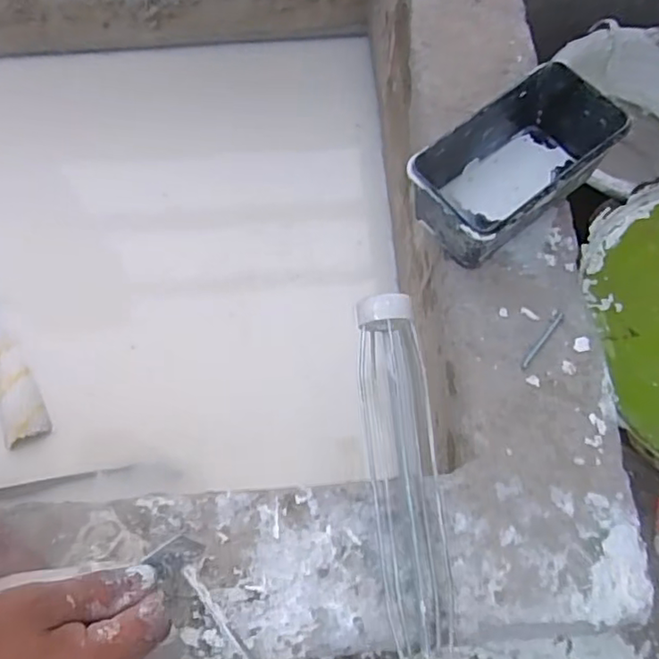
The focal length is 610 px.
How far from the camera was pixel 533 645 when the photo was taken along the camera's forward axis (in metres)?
0.611

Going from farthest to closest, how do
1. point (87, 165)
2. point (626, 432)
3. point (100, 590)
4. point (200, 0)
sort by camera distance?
1. point (87, 165)
2. point (200, 0)
3. point (626, 432)
4. point (100, 590)

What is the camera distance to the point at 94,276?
4.771 feet

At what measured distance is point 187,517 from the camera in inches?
15.10

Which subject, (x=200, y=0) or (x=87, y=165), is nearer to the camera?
(x=200, y=0)

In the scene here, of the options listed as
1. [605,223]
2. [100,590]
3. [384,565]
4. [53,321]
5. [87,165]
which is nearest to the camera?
[100,590]

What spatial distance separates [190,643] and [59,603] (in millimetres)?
102

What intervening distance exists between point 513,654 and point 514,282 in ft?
1.323

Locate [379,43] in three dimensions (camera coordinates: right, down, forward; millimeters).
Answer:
(57, -329, 697)

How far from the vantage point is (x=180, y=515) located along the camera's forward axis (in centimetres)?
38.4

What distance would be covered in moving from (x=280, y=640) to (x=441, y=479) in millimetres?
138

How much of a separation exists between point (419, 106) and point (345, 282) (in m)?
0.922

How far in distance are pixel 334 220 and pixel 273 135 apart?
345mm

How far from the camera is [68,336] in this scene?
1542 millimetres

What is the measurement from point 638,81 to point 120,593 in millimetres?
778

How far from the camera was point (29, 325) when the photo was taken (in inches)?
60.05

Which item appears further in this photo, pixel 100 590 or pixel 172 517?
pixel 172 517

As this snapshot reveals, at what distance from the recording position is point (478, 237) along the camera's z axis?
1.262 feet

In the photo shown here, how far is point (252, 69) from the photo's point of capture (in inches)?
32.91

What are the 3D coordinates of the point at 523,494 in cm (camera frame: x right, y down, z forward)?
(12.4, 10.5, 38.7)

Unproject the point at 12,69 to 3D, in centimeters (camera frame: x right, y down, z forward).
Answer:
(-41.6, -34.2, 79.6)

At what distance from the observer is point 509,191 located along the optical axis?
0.454 metres
